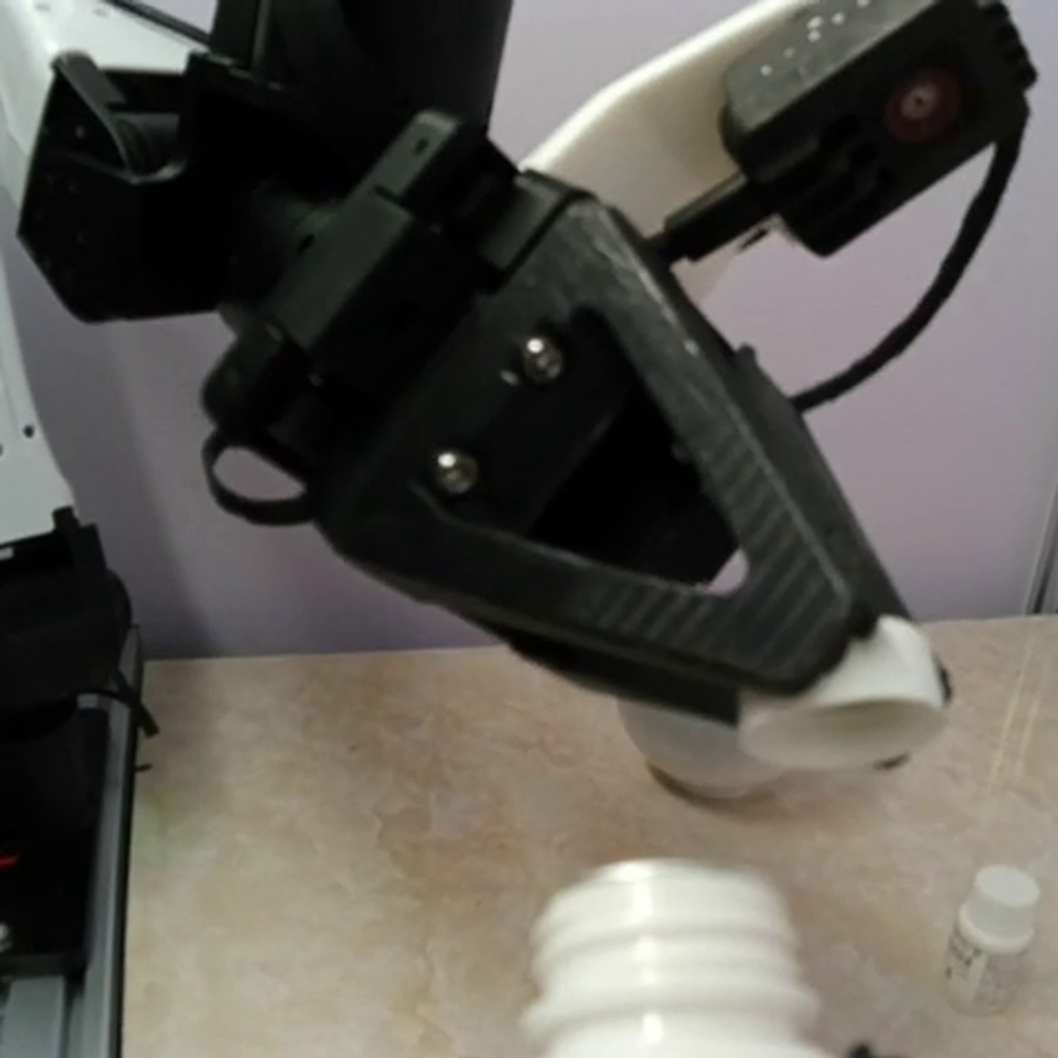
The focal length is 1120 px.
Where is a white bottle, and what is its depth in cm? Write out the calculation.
Pixel: (995, 926)
Opposite edges: (955, 930), (1025, 950)
Span in the image = sqrt((1025 - 955)**2 + (950 - 930)**2) = 73 px
Actual span ~ 3.1 cm
Depth = focal length * actual span / span in the image = 1120 * 3.1 / 73 = 47.6 cm
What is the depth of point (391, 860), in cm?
50.8
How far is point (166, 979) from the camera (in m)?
0.41
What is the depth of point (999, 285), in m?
0.84
